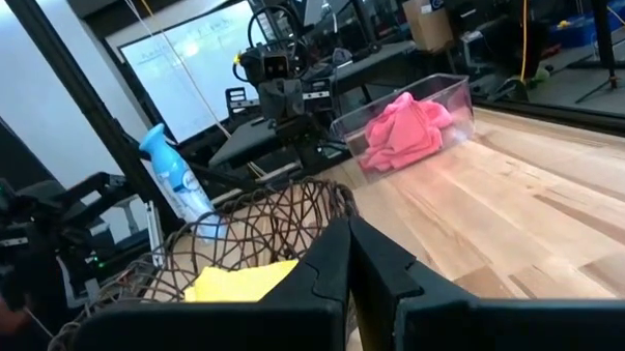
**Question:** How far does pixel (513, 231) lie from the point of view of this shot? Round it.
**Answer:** about 0.34m

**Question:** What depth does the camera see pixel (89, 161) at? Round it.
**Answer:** about 2.83m

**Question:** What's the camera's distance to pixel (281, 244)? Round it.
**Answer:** about 0.46m

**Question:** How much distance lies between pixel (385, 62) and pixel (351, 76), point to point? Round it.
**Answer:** about 0.12m

